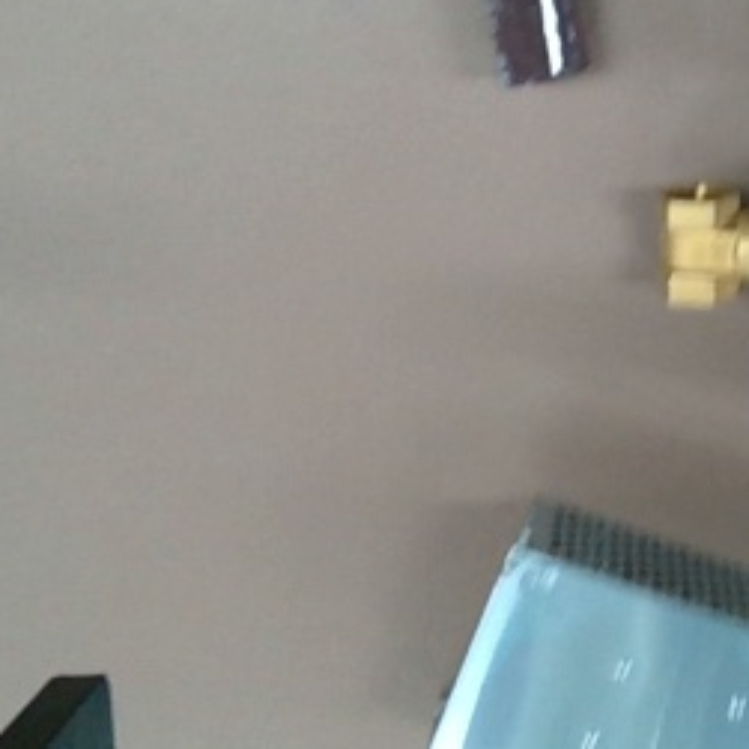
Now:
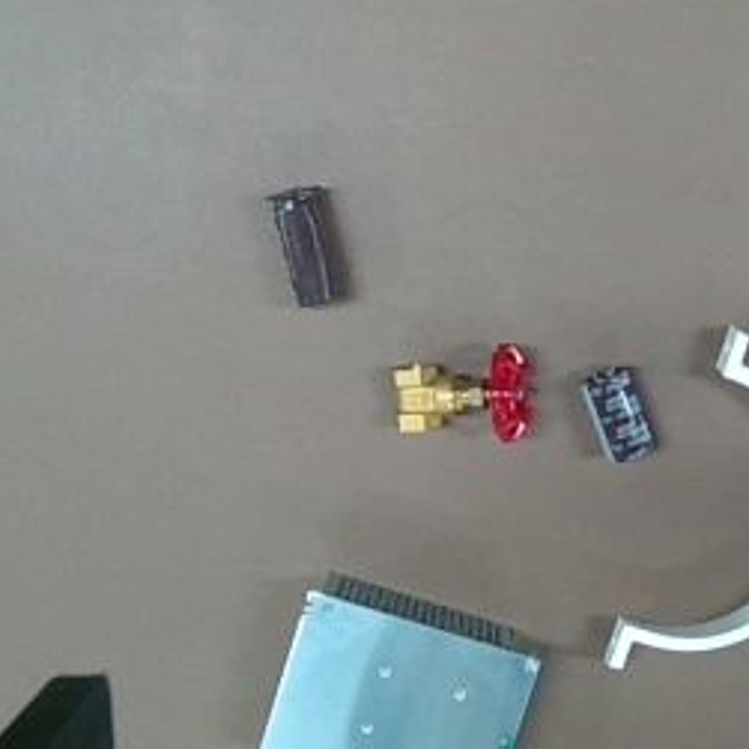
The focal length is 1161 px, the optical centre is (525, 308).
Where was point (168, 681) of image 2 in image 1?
[296, 631]
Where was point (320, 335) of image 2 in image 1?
[539, 127]
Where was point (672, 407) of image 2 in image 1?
out of view
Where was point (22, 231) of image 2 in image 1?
out of view
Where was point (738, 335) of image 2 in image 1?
out of view
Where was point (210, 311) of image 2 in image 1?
[353, 82]
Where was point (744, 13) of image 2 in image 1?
out of view
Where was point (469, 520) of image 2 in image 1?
out of view
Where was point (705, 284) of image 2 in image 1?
out of view
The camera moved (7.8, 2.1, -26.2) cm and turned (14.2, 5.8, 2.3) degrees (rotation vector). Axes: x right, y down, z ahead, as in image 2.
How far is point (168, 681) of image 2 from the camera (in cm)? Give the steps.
Match in image 1: (296, 631)
Lens distortion: small
Corrected for the turn = (296, 631) rotated by (-14.2, -5.8, -2.3) degrees = (158, 999)
Parallax in y = 999 - 681 = 318 px
Pixels from centre = 999 - 308 = 691 px
Depth = (focal length × move down - pixels from centre × move ahead) / parallax = (1161 × 2.1 - 691 × (-26.2)) / 318 = (2438.1 - (-18104.2)) / 318 = 20542.3 / 318 = 64.6 cm
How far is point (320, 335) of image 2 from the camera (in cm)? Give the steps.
Match in image 1: (539, 127)
Lens distortion: small
Corrected for the turn = (539, 127) rotated by (-14.2, -5.8, -2.3) degrees = (419, 418)
Parallax in x = 419 - 320 = 99 px
Pixels from centre = 419 - 525 = -106 px
Depth = (focal length × move right - pixels from centre × move ahead) / parallax = (1161 × 7.8 - (-106) × (-26.2)) / 99 = (9055.8 - 2777.2) / 99 = 6278.6 / 99 = 63.4 cm
